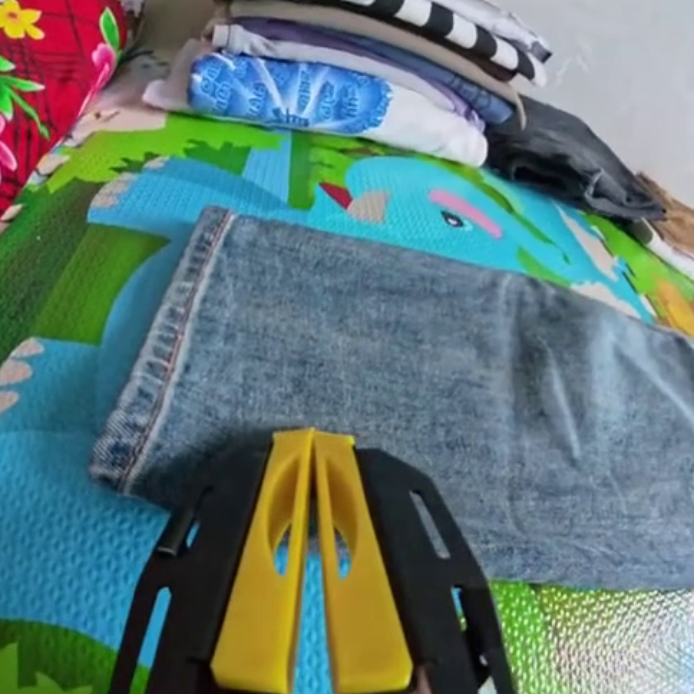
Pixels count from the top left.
depth to the spot at pixel (x=469, y=349) - 278 millimetres
depth to the spot at pixel (x=149, y=245) - 279 millimetres
depth to the spot at pixel (x=551, y=310) - 316 millimetres
depth to the spot at pixel (x=548, y=356) - 288 millimetres
depth to the spot at pixel (x=377, y=633) - 59 millimetres
depth to the spot at pixel (x=5, y=452) - 152 millimetres
the spot at pixel (x=245, y=200) range from camera - 356 millimetres
